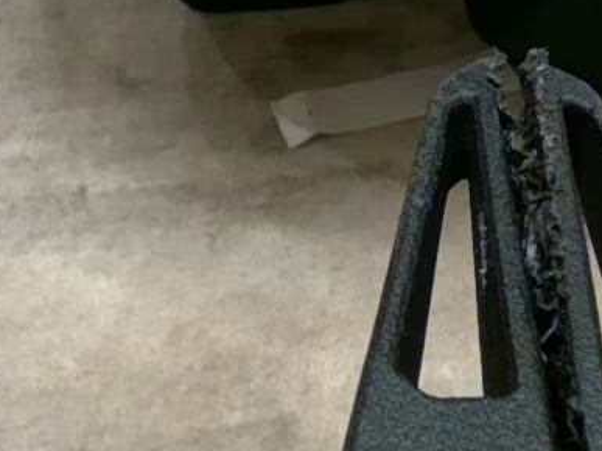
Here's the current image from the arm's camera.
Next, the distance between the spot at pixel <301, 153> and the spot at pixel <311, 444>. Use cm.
I'd say 33.8 cm.
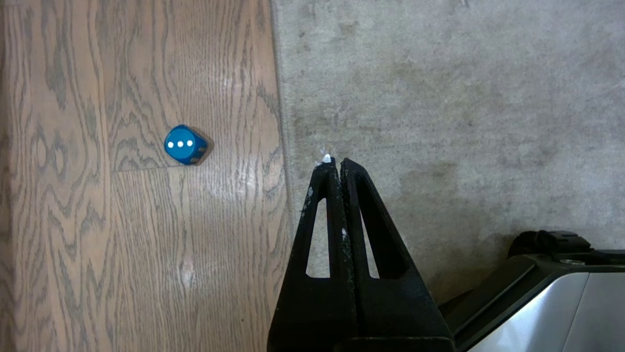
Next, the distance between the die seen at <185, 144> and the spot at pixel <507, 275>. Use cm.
I'd say 45.2 cm.
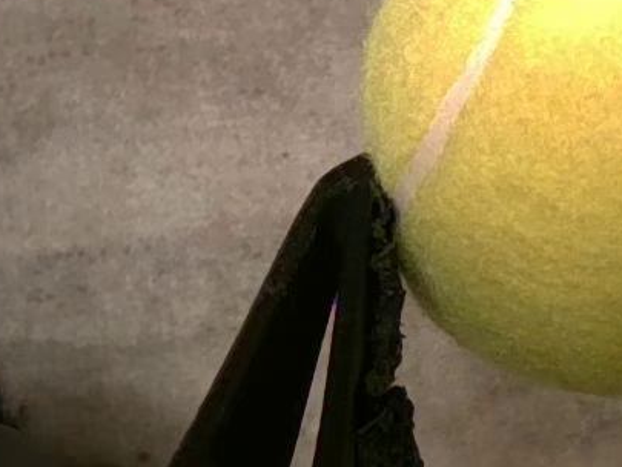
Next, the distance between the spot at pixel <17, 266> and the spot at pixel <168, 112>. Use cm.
I'd say 12.0 cm.
